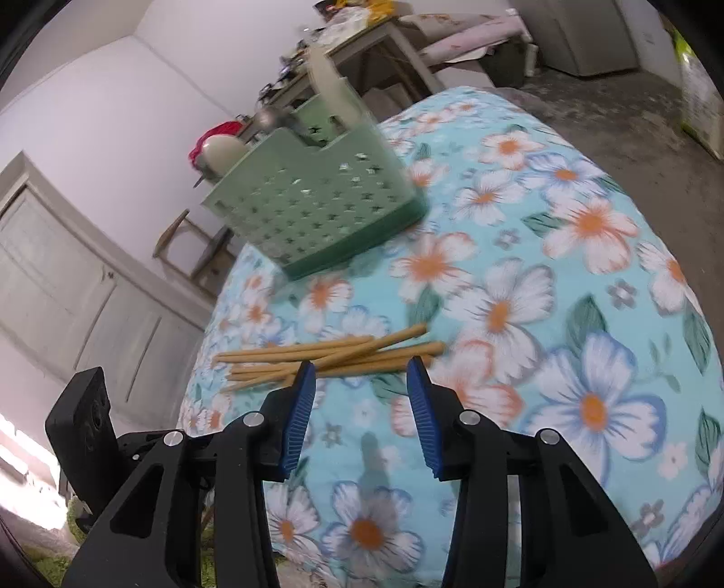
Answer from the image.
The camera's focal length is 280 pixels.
[request] How far is the spot at pixel <310, 466> away from the spot at pixel <486, 100>? Use m. No need to be exact. Format: JSON
[reply] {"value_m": 0.46}
[request] What depth would a depth sensor at the camera report for the spot at pixel <561, 267>? Use m. No need to be exact. Format: JSON
[reply] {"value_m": 0.13}
[request] What's the range from the camera to the spot at pixel <246, 394>? Use m. No need to be exact. Format: JSON
[reply] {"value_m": 0.25}
[request] How far back from the lens is the spot at pixel <549, 270>? Use m. No need to be exact. Format: JSON
[reply] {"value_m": 0.13}
